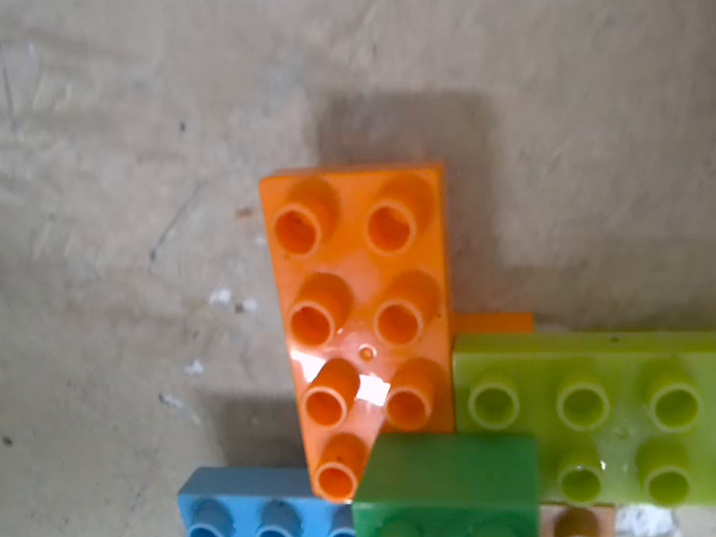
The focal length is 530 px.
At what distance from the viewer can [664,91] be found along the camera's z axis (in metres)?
0.09

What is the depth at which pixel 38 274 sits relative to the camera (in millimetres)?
141

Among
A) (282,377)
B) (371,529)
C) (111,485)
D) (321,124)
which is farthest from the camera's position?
(111,485)

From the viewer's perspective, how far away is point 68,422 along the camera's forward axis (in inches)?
6.06

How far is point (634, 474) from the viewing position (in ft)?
0.30

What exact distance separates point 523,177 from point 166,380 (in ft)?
0.32

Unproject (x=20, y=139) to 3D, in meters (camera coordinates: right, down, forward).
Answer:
(-0.070, -0.025, 0.131)

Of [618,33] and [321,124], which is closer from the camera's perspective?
[618,33]

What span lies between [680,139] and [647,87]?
0.037ft

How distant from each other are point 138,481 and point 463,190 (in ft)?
0.38

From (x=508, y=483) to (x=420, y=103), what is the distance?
67 mm

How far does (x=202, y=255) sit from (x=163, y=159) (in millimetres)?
20

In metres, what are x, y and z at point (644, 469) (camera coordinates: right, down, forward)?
(0.052, 0.034, 0.088)

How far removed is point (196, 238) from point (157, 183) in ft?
0.04

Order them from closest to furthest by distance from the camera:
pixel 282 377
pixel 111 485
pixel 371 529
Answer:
pixel 371 529 < pixel 282 377 < pixel 111 485

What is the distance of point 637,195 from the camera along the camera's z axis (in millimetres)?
97

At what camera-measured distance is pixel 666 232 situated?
98mm

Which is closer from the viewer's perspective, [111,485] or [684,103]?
[684,103]

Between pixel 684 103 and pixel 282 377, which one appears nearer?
pixel 684 103

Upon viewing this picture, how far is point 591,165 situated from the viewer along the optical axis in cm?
9.8

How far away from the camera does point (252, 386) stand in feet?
0.44

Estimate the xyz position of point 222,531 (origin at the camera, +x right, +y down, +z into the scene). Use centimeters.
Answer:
(-2.8, 5.4, 12.2)

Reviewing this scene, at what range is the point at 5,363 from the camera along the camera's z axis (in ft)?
0.50
